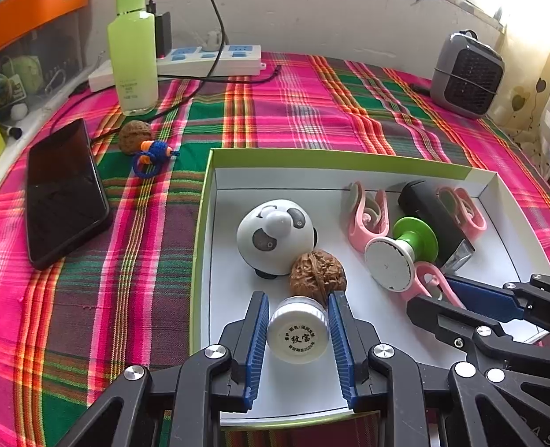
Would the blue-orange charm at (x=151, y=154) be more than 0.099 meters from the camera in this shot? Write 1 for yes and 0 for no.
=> 1
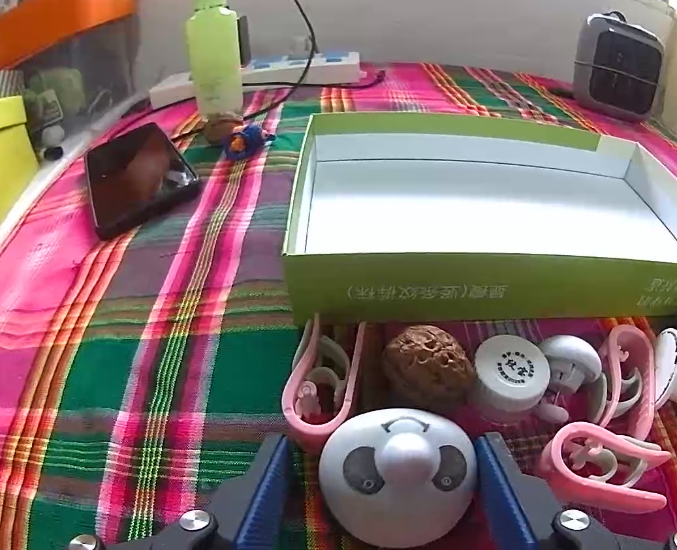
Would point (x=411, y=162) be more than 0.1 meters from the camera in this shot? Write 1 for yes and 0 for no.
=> 1
